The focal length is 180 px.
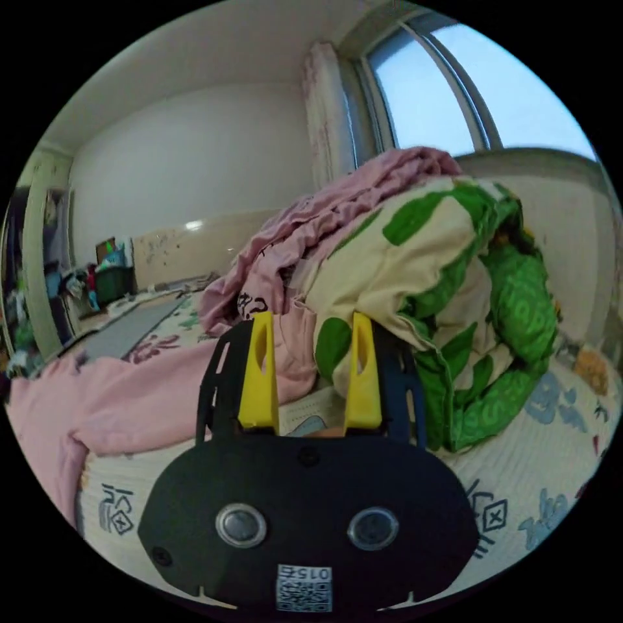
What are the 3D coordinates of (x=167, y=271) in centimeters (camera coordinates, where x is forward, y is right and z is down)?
(175.4, -172.6, -52.1)

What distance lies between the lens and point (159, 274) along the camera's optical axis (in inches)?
68.33

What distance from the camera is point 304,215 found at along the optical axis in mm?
563

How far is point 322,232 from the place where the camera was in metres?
0.517

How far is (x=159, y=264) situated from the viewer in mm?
1703

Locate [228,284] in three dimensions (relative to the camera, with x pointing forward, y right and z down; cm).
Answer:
(61.3, -29.9, -11.0)

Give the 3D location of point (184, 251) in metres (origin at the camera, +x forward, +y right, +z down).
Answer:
(1.738, -1.469, -0.735)

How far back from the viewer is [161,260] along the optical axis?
1.700m

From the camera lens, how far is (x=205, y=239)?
1.754 m

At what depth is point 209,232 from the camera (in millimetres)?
1738

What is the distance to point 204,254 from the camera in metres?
1.803

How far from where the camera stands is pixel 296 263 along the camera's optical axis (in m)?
0.512
